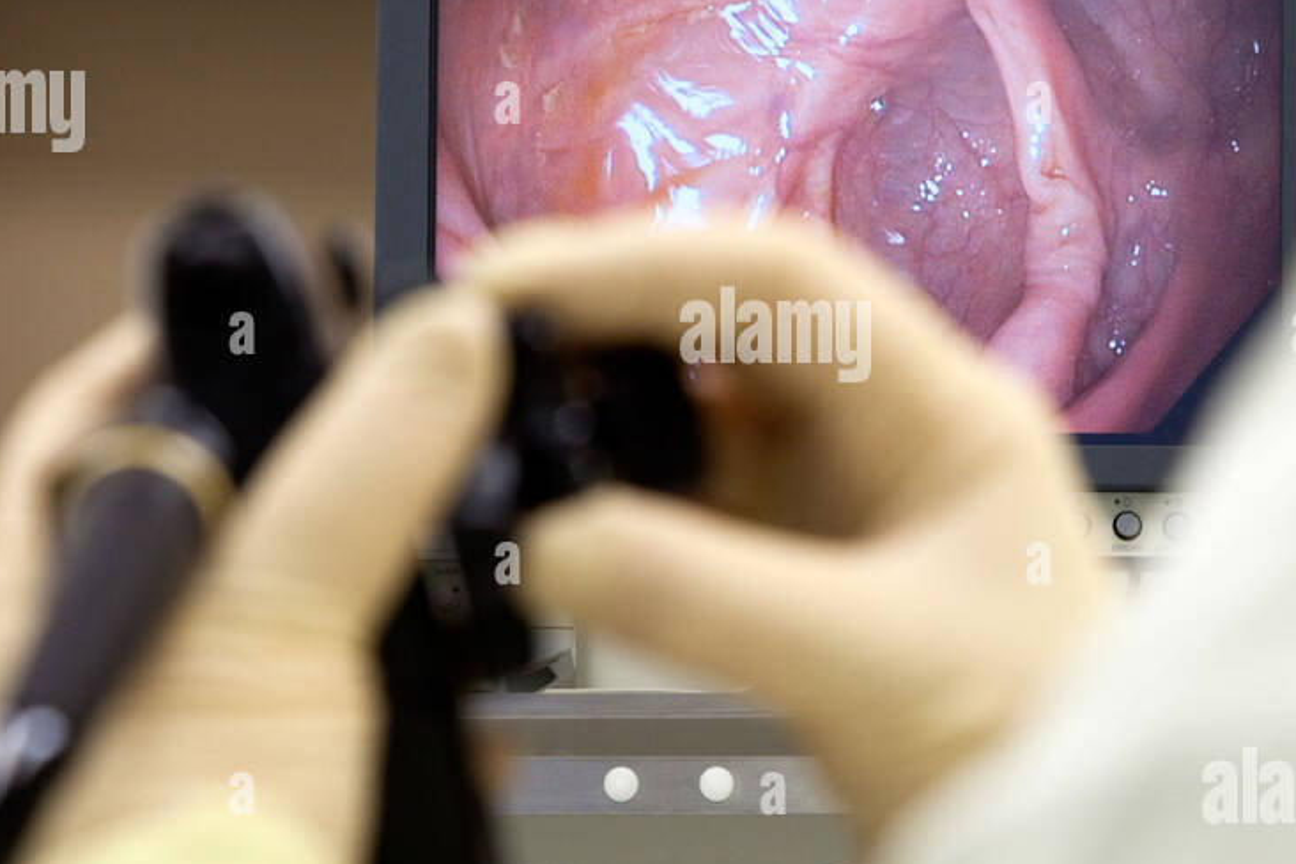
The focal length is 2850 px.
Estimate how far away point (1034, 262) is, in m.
1.184
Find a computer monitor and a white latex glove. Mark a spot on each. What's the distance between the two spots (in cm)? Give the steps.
Computer monitor: pixel (882, 7), depth ~ 120.2 cm
White latex glove: pixel (820, 503), depth ~ 67.6 cm
Gap across the image ~ 19.6 cm
Depth gap = 120.2 - 67.6 = 52.6 cm
Total distance = sqrt(gap across the image**2 + depth gap**2) = sqrt(19.6**2 + 52.6**2) = 56.1 cm
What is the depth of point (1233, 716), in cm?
55.5
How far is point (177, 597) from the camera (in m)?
0.610
